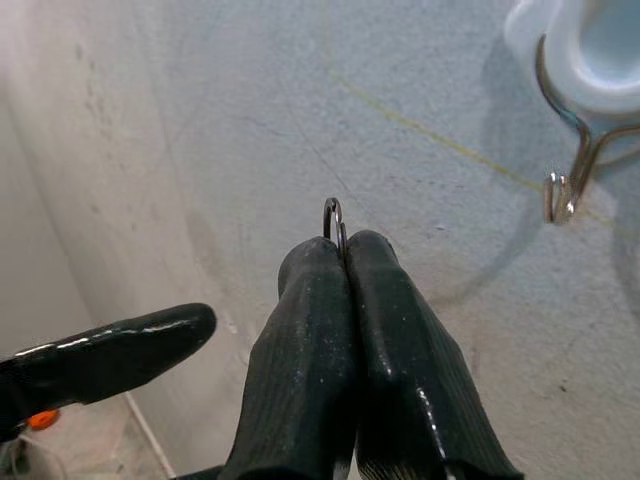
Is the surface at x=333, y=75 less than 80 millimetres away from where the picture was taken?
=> No
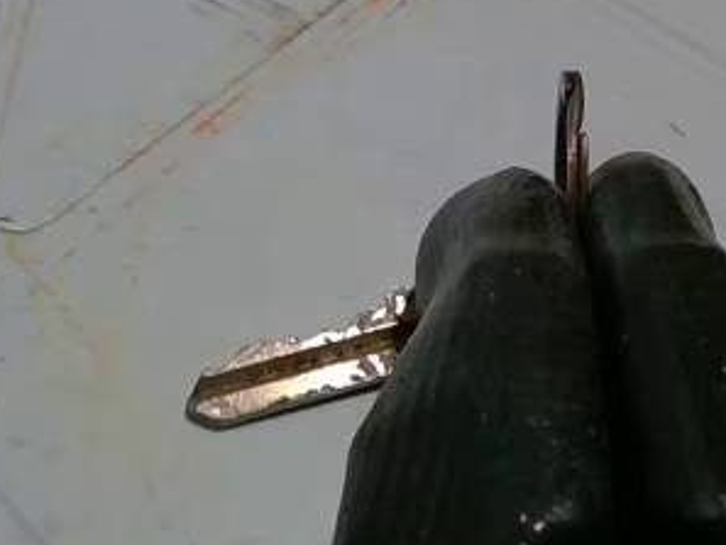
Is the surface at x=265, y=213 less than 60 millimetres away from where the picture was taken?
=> No
